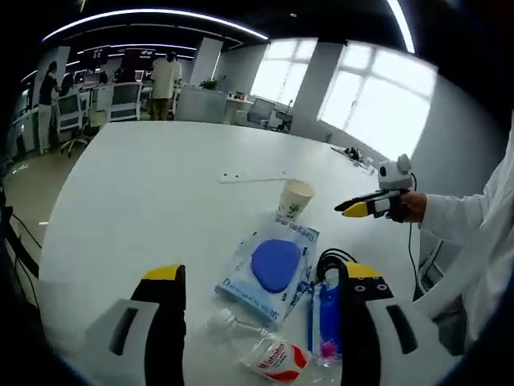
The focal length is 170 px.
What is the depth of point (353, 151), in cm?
153.9
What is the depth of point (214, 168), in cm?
47.7
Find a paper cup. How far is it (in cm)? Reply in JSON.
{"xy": [297, 193], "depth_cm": 33.7}
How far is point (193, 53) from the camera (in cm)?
394.0
